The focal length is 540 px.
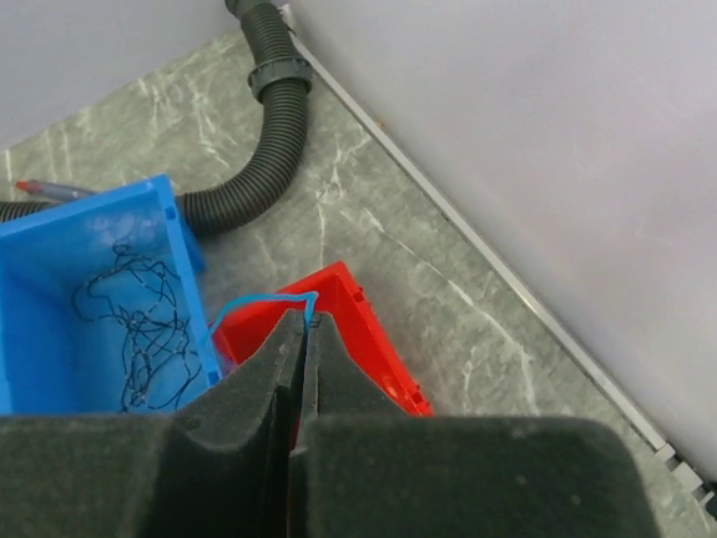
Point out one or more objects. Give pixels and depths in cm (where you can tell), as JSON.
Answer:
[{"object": "red bin", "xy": [356, 333]}, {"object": "thin blue wire", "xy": [257, 298]}, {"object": "black corrugated hose", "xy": [269, 145], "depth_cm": 52.1}]

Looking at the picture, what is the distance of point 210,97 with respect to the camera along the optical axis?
58.7 centimetres

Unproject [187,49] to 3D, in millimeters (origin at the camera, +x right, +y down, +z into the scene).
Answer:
(-197, -253, 606)

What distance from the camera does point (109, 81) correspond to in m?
0.574

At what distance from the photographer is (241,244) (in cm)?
52.6

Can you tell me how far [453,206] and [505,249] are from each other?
0.068 meters

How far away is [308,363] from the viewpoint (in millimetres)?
102

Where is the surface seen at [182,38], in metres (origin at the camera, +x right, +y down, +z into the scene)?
(-0.198, -0.260, 0.591)

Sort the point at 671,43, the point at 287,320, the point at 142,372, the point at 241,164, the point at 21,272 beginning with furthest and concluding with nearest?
the point at 241,164, the point at 142,372, the point at 21,272, the point at 671,43, the point at 287,320

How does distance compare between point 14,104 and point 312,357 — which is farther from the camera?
point 14,104

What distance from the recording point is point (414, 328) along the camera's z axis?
503 mm

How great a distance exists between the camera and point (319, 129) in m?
0.578

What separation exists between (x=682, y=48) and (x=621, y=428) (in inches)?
12.65

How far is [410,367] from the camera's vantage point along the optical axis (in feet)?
1.608

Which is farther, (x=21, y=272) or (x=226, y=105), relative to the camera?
(x=226, y=105)

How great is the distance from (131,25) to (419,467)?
0.620 meters

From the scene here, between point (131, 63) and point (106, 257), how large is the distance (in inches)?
9.32

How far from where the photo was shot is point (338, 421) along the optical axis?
33mm
